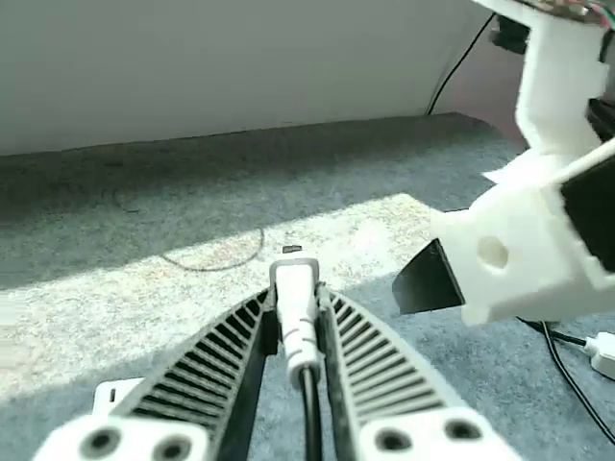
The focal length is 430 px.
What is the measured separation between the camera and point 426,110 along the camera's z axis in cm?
68.9

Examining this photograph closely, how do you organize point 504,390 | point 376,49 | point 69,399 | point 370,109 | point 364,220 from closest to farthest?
point 69,399, point 504,390, point 364,220, point 376,49, point 370,109

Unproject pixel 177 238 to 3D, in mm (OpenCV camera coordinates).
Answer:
(-103, 6, 342)

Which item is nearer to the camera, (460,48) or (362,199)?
(362,199)

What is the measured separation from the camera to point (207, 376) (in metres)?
0.091

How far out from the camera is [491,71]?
2.343 ft

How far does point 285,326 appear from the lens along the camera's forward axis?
0.116 m

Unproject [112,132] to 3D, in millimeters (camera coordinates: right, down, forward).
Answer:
(-190, -96, 424)

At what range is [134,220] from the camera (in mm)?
348

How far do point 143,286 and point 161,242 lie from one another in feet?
0.157

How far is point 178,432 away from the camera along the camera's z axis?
71 mm

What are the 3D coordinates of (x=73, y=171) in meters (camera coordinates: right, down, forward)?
(-0.206, -0.052, 0.384)

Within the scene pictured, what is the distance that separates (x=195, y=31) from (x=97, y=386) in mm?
324

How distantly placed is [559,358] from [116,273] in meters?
0.325

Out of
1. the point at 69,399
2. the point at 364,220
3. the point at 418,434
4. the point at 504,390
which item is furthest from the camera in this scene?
the point at 364,220

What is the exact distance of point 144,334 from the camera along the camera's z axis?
267mm

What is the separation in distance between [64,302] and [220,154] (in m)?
0.232

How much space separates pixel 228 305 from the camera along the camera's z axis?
29.9cm

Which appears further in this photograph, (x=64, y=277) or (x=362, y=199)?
(x=362, y=199)

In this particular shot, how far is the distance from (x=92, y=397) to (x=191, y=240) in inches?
5.54

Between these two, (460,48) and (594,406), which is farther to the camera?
(460,48)

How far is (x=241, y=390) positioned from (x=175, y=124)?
16.25 inches

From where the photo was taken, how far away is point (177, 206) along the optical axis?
0.373m
